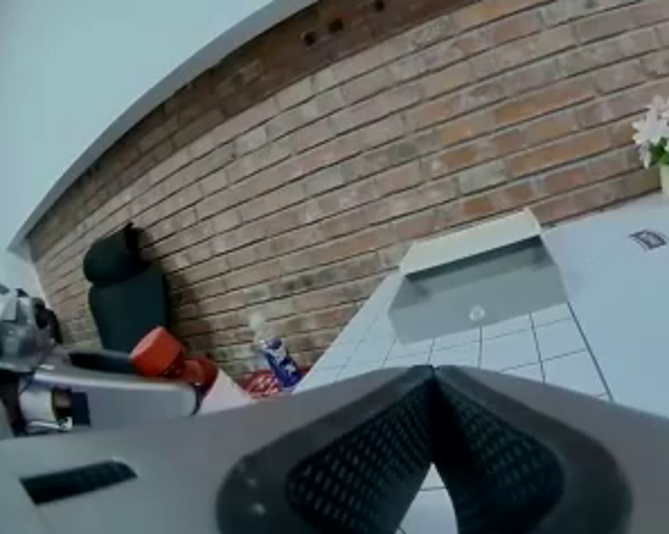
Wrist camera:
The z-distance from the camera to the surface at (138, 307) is 122 centimeters.
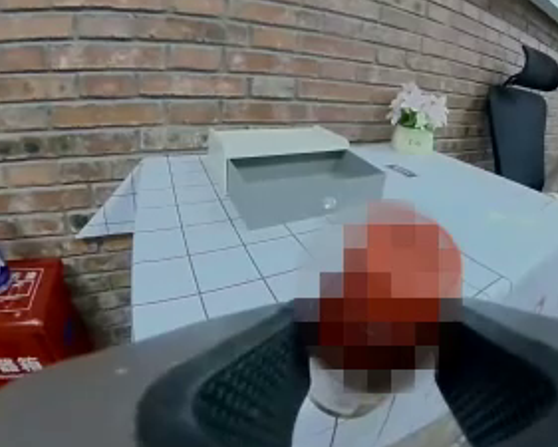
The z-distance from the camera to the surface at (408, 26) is 71 centimeters.
